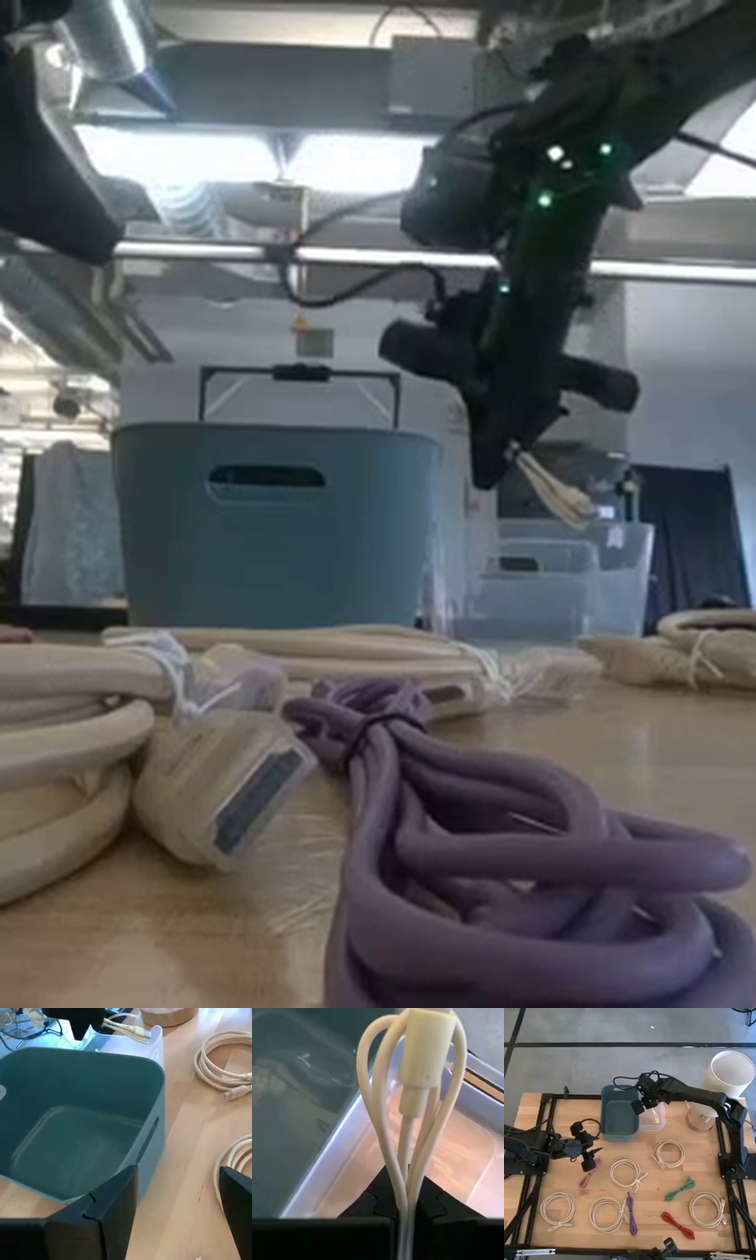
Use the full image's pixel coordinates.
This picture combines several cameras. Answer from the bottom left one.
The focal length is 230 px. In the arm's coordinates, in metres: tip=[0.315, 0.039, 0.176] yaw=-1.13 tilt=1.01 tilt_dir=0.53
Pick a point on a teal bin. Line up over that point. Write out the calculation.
Teal bin: at (50, 1134)
Spot straight below the gripper: (191, 1251)
Gap right in the picture ≈ -0.223 m
Gap up in the picture ≈ 0.190 m
Picture right, in the arm's axes = (cos(yaw), sin(yaw)) = (cos(-1.13), sin(-1.13)) = (0.427, -0.904)
Picture up, in the arm's axes = (-sin(yaw), cos(yaw)) = (0.904, 0.427)
Move = gap right * picture right + gap up * picture up = -0.223 * (0.427, -0.904) + 0.190 * (0.904, 0.427) = (0.077, 0.283) m
Target = tip + move = (0.315, 0.039) + (0.077, 0.283) = (0.392, 0.322) m
Distance to move = sqrt(0.077^2 + 0.283^2) = 0.293 m
Lined up before moving (within 0.02 m)? 0.293 >= 0.02, so no
